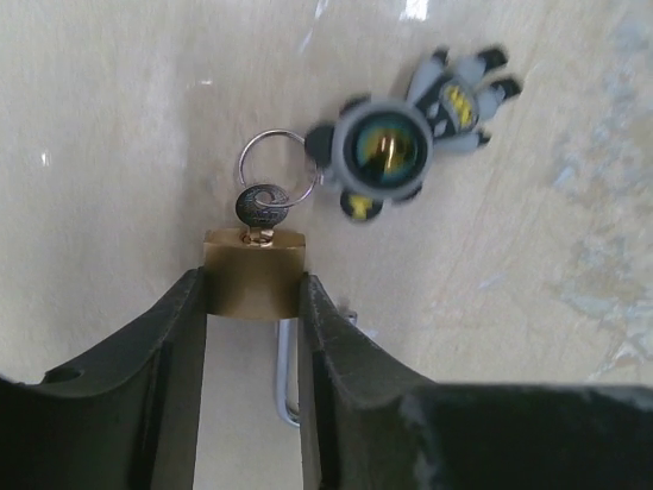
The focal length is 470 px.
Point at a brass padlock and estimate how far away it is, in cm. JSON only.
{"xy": [252, 264], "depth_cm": 13.2}
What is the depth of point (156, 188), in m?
0.140
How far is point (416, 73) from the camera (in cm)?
12.5
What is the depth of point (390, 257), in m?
0.149
